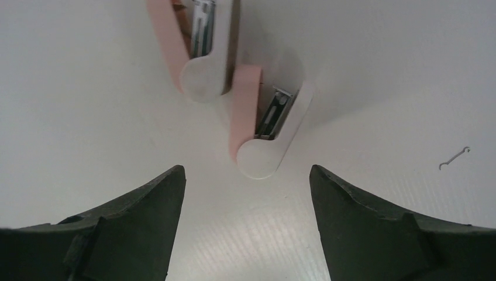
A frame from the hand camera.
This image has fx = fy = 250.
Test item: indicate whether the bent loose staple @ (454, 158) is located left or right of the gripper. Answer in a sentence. To line up with the bent loose staple @ (454, 158), the gripper must shift right.
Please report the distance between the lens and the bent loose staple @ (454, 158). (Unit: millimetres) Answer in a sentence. Looking through the camera, the bent loose staple @ (454, 158) is about 166 millimetres away.
